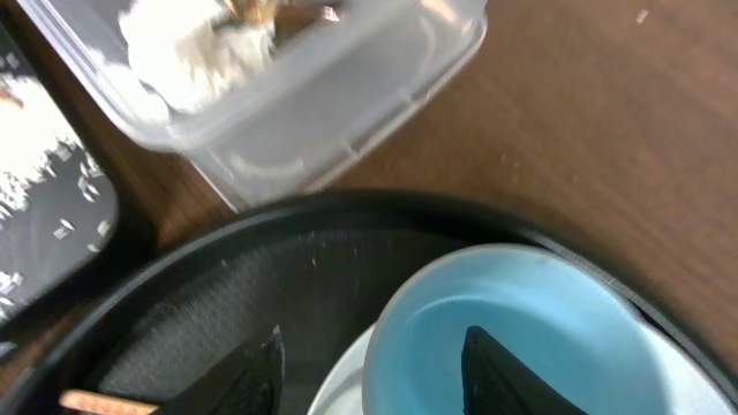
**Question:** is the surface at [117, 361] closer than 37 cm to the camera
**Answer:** yes

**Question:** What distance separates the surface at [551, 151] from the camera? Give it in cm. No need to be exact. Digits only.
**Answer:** 22

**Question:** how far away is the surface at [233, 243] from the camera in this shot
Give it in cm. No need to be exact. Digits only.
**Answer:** 19

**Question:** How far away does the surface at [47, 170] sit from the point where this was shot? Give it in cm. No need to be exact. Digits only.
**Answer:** 22

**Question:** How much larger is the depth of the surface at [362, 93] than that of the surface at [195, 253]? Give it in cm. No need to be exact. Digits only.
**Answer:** 4

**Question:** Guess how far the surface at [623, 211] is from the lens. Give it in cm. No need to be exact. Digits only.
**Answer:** 20

